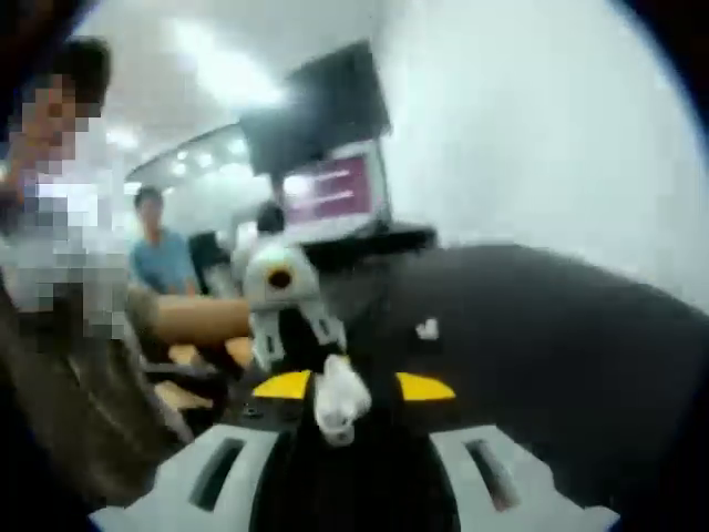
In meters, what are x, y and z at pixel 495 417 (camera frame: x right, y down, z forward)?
(0.105, 0.112, 0.126)

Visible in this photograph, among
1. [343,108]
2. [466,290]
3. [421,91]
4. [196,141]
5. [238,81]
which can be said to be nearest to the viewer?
[466,290]

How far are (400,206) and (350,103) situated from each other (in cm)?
160.3

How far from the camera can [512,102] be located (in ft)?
1.500

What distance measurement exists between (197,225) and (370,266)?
10.085 feet

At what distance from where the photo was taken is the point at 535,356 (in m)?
0.172

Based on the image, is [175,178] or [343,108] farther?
[175,178]

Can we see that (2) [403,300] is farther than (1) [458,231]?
No

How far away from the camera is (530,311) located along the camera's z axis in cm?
25.4

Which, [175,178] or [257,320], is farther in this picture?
[175,178]

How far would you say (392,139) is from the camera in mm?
1804

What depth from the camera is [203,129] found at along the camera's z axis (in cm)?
223.4

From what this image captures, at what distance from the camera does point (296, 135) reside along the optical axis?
0.740 meters

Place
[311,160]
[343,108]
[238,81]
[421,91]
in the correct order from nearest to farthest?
[343,108] → [311,160] → [421,91] → [238,81]

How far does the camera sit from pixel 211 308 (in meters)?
0.309

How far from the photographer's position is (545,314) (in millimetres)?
237

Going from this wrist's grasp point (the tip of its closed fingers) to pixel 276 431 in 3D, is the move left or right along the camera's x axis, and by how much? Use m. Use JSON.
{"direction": "left", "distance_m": 0.035}

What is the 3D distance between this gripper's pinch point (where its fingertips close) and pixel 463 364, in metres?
0.125

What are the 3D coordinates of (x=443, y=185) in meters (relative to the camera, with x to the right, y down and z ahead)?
(0.476, -0.442, 1.151)

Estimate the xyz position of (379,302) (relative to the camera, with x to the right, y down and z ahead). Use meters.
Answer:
(0.040, 0.058, 0.393)

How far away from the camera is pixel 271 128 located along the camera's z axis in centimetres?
77.5

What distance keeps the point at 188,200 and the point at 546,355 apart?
144.15 inches

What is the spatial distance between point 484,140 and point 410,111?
0.818 m

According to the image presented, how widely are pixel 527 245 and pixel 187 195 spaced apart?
11.947 feet

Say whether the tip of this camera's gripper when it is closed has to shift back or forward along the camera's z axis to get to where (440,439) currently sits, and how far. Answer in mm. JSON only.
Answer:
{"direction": "back", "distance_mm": 76}

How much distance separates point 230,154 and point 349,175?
8.631 feet

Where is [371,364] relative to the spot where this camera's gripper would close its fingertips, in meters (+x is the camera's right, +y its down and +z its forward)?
(0.006, 0.045, 0.102)
